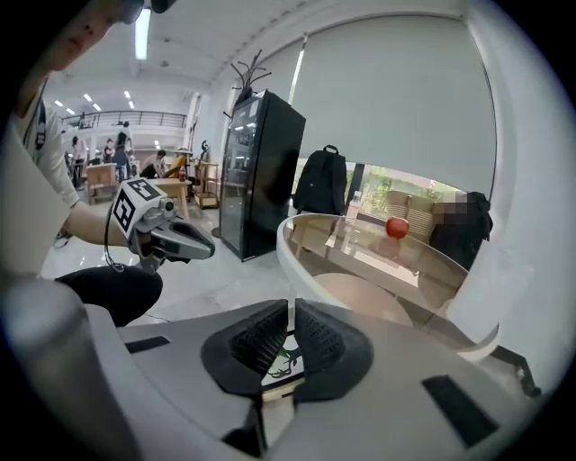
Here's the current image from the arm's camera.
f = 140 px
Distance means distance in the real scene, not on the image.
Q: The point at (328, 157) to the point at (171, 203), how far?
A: 976 mm.
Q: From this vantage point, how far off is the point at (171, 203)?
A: 200 mm.
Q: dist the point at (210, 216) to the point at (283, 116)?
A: 1495 mm.
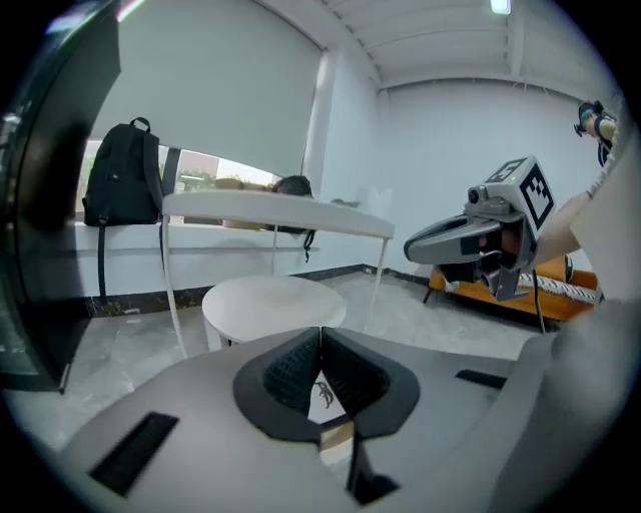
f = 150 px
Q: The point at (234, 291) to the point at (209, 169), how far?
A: 787 mm.
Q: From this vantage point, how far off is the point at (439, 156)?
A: 1335 mm.
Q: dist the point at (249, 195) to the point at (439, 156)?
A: 2182 mm.
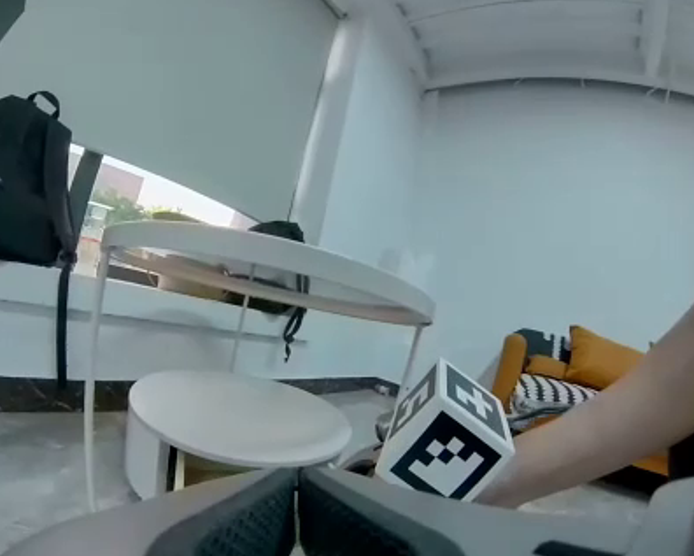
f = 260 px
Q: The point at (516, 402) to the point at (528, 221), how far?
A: 1389 mm.
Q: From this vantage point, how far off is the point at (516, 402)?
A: 966 mm.
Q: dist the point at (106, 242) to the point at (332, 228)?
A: 1152 mm.
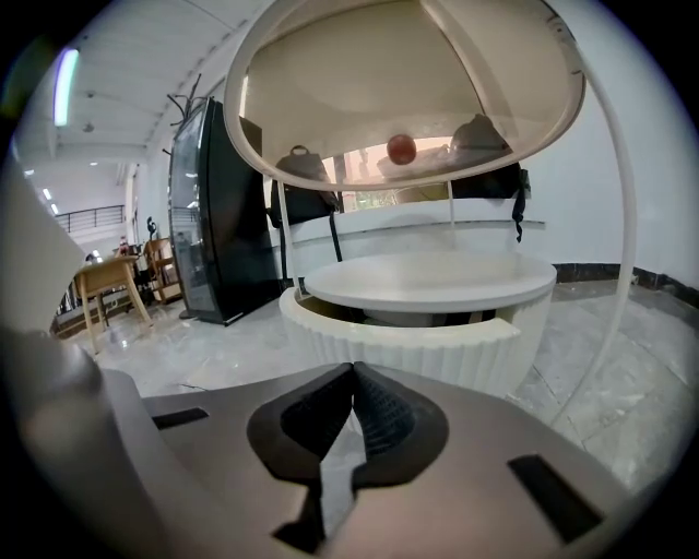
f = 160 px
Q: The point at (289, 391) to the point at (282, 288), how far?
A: 986 mm.
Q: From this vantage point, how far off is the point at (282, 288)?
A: 968 mm.
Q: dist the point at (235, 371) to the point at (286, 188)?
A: 818 mm.
